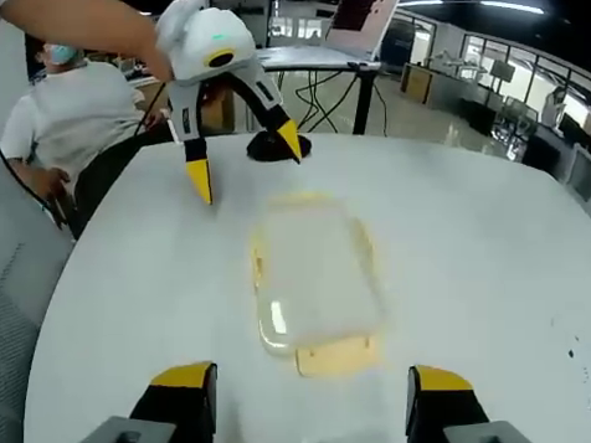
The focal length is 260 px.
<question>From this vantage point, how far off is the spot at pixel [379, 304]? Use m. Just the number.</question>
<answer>0.212</answer>
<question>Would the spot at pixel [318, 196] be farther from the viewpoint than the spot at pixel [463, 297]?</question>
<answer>Yes.</answer>
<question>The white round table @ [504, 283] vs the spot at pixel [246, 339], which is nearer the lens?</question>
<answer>spot at pixel [246, 339]</answer>
